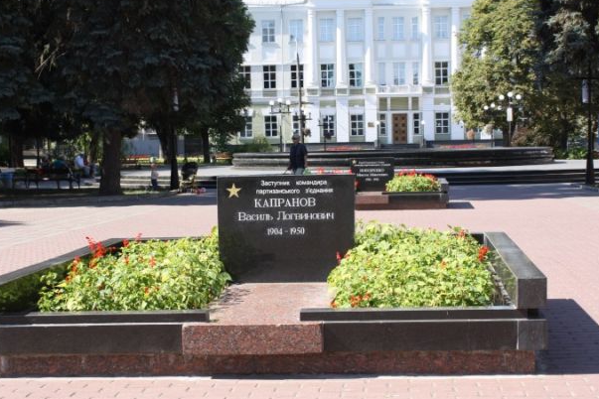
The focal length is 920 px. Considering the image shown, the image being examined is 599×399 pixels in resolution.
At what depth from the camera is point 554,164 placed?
48.3 metres

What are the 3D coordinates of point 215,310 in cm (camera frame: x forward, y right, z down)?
(723, -67, 87)

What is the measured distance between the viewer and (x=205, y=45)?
1206 inches

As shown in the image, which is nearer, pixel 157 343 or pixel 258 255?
pixel 157 343

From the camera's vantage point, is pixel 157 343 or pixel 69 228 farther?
pixel 69 228

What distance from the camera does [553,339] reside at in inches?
298

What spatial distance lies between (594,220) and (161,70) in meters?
15.3

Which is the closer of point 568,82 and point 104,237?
point 104,237

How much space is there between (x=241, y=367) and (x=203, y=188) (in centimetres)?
2934

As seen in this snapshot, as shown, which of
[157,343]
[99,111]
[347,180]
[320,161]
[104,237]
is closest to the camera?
[157,343]

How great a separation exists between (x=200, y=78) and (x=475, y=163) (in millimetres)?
22629

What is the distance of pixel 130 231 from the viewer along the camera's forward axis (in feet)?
59.9

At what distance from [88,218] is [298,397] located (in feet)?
57.0

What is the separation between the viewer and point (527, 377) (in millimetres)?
6391

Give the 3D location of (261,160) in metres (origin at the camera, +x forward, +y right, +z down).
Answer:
(49.42, -2.03, -2.11)

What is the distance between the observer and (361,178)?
24.6 m

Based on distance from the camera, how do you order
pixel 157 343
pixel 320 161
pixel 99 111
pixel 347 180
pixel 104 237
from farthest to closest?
1. pixel 320 161
2. pixel 99 111
3. pixel 104 237
4. pixel 347 180
5. pixel 157 343

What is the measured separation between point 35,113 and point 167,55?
6.71 metres

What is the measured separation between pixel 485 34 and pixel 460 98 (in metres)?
4.94

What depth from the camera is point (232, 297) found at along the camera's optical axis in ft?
25.6

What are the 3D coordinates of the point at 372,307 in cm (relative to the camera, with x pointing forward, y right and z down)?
(674, 54, 80)

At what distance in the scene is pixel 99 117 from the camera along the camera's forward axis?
28766mm

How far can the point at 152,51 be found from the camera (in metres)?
28.8
